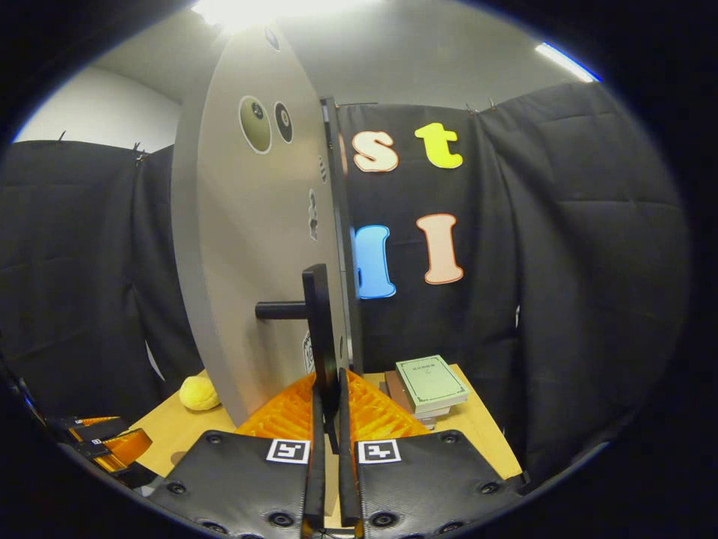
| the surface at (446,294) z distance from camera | 37 inches |
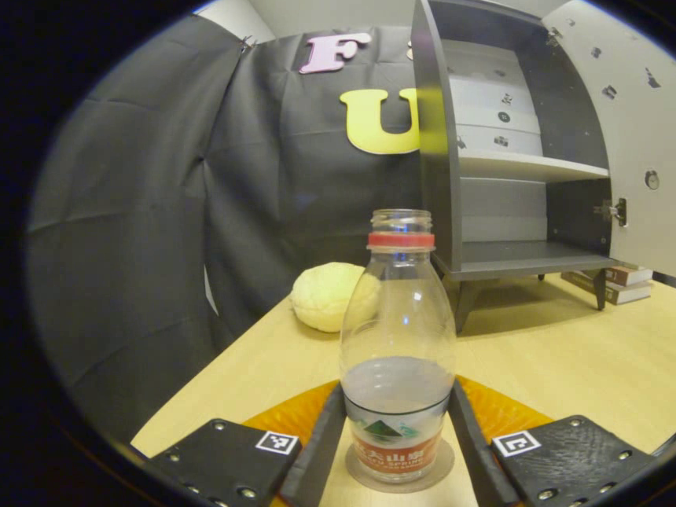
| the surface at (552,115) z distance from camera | 16 inches |
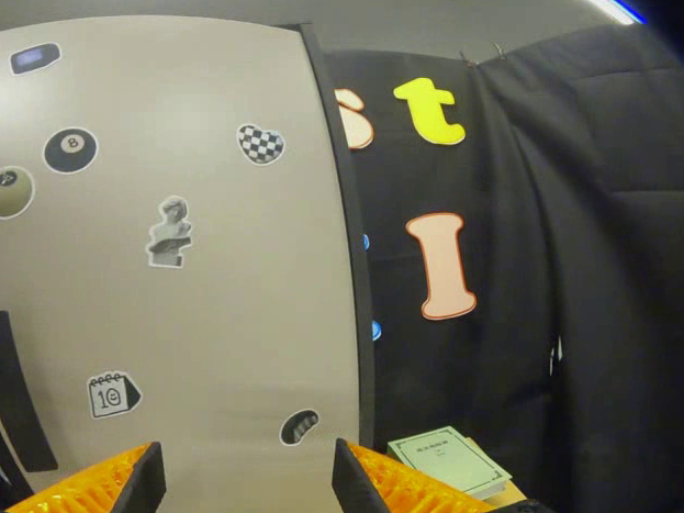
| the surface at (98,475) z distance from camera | 3 inches |
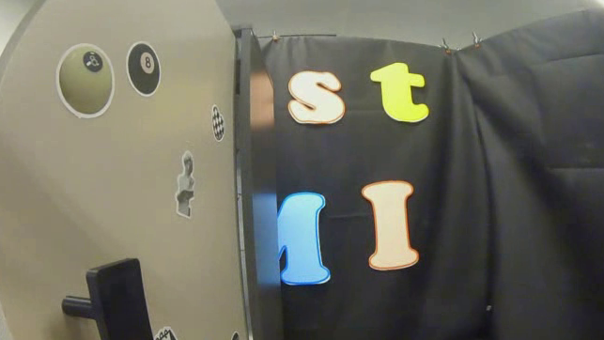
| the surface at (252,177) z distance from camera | 16 inches |
